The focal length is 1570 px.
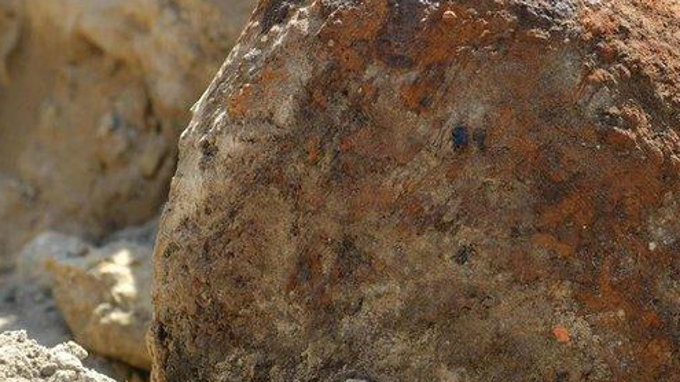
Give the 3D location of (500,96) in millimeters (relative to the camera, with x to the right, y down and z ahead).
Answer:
(318, -186, 3097)

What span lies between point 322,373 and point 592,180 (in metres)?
0.69

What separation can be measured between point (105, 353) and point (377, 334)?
8.66ft

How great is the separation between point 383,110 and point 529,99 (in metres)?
0.29

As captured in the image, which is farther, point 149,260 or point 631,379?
point 149,260

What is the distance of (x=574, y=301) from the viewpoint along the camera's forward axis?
3092 mm

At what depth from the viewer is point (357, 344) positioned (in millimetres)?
3222

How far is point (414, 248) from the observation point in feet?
10.3

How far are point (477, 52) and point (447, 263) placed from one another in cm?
42

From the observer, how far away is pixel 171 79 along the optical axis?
6408 mm

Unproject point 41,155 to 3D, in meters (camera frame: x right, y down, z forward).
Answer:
(-1.26, -0.15, 6.80)

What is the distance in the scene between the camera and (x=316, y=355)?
326 centimetres

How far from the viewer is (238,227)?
3327 millimetres

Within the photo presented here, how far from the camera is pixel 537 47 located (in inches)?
122

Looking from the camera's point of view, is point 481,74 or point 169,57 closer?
point 481,74

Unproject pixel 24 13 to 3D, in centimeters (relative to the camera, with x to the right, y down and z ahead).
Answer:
(-134, -76, 684)

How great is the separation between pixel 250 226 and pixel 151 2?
3296 mm

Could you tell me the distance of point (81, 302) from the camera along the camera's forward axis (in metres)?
5.75

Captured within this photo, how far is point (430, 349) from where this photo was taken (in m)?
3.18

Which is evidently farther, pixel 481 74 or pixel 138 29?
pixel 138 29

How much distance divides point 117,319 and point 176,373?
213cm
